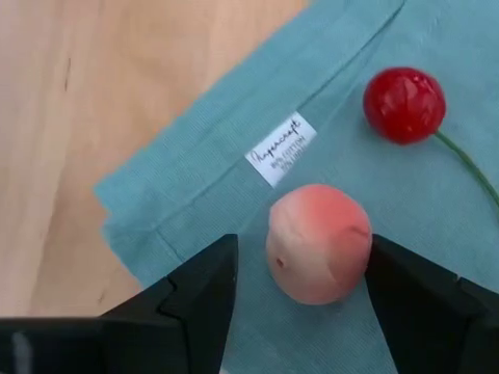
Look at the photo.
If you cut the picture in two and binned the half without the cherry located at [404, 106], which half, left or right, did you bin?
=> Left
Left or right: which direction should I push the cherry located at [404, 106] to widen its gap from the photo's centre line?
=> Right
